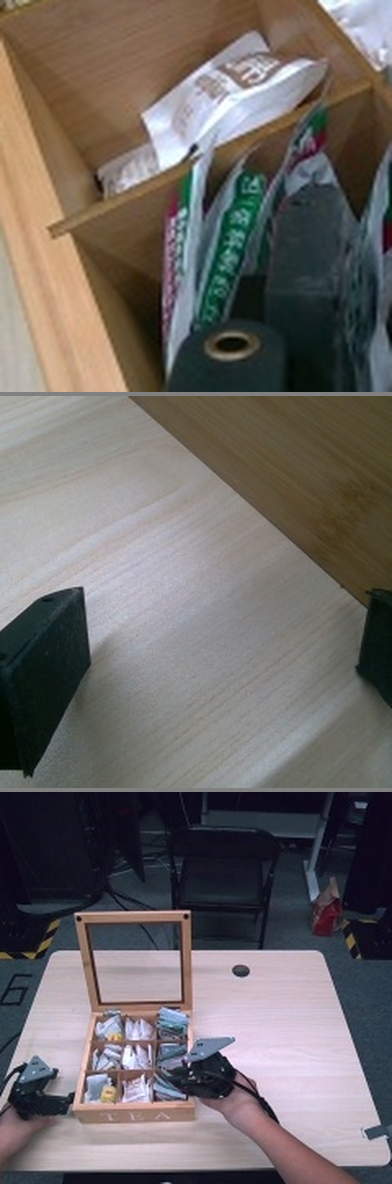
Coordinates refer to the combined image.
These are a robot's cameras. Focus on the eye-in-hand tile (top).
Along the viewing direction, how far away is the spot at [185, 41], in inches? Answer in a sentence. The distance from the camera to the spot at [185, 41] is 7.8 inches.
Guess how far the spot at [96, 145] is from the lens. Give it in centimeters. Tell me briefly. The spot at [96, 145] is at a depth of 21.4 centimeters.
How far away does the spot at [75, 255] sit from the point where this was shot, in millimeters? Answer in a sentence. The camera sees the spot at [75, 255] at a depth of 129 millimeters.
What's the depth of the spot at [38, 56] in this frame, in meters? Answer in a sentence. In camera coordinates, the spot at [38, 56] has a depth of 0.185 meters.
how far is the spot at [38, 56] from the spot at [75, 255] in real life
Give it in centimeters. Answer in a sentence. The direct distance between the spot at [75, 255] and the spot at [38, 56] works out to 7.6 centimeters.
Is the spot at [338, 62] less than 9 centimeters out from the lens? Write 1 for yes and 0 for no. 0
